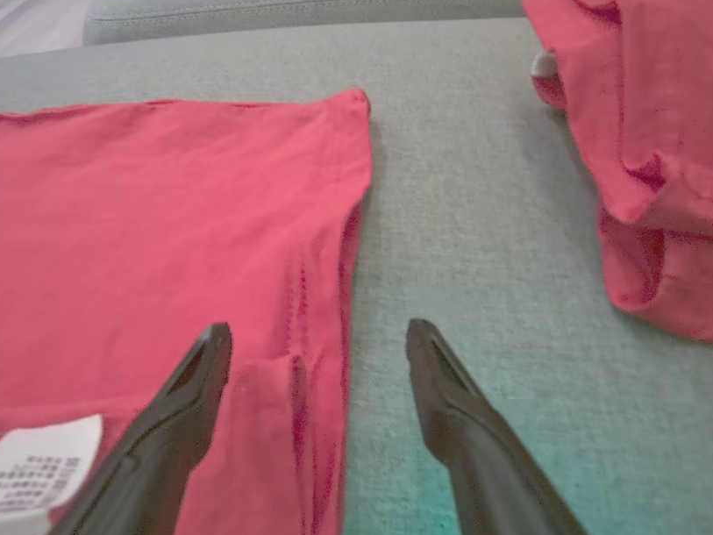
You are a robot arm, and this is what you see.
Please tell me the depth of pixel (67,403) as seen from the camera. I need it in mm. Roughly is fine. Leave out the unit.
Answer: 113
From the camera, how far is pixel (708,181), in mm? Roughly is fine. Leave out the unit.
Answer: 126
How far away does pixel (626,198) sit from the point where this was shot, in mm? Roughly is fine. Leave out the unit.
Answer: 131
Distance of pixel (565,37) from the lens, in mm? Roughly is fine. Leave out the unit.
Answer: 155
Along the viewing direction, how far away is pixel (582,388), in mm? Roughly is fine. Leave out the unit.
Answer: 120
